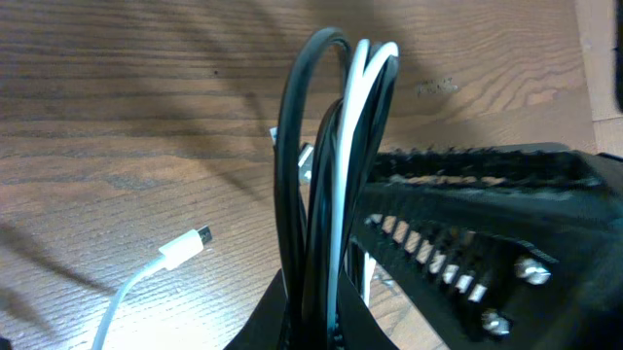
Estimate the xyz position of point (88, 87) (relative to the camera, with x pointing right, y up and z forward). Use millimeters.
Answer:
(-142, 56, 196)

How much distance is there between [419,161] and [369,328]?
0.088 m

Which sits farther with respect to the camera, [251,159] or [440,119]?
[440,119]

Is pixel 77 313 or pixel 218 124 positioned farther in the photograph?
pixel 218 124

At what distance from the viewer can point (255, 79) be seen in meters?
0.257

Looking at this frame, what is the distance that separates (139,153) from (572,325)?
0.230m

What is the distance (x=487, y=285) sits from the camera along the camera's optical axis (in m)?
0.096

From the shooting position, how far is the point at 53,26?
0.189m

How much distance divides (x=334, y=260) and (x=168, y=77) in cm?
20.3

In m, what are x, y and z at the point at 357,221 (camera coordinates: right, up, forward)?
(0.017, -0.017, 0.120)

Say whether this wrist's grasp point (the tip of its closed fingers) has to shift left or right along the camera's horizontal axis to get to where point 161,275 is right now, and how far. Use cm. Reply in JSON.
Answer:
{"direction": "left", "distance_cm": 10.3}

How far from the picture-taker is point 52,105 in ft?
0.612

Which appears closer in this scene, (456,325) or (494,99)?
(456,325)

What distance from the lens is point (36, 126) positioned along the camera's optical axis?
0.182 metres

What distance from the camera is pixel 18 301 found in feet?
0.572

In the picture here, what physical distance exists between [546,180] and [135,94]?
23.3cm

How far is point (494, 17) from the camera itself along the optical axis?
46.9 cm

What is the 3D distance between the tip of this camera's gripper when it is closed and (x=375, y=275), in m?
0.235

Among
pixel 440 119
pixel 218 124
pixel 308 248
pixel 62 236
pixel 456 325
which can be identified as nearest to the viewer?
pixel 308 248

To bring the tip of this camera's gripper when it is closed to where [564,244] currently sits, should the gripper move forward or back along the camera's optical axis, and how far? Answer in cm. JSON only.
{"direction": "back", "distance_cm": 1.9}

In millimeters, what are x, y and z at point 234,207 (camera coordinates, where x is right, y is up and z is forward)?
(-61, -25, 242)

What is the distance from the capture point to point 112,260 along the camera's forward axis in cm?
19.8

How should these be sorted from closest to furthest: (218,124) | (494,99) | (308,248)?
(308,248) → (218,124) → (494,99)

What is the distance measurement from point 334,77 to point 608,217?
252mm

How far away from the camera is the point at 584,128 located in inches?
25.03

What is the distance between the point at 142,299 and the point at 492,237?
0.210m

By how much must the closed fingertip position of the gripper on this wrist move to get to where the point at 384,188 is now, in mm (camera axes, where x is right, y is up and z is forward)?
(26, 29, 15)
